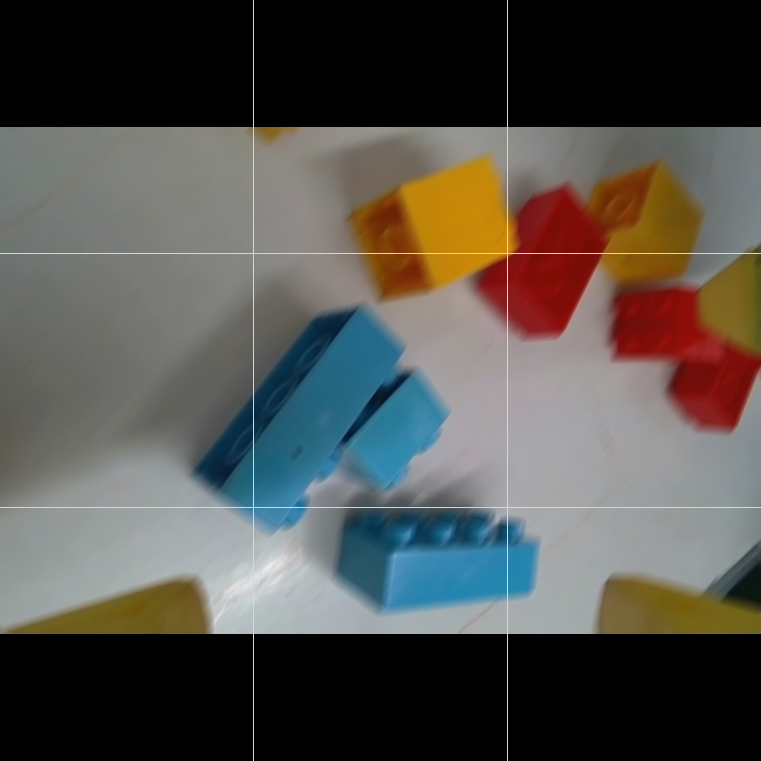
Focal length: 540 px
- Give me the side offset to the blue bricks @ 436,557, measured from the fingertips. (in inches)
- 0.5 in right
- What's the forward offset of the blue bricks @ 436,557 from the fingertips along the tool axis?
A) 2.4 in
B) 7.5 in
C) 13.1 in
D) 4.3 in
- A
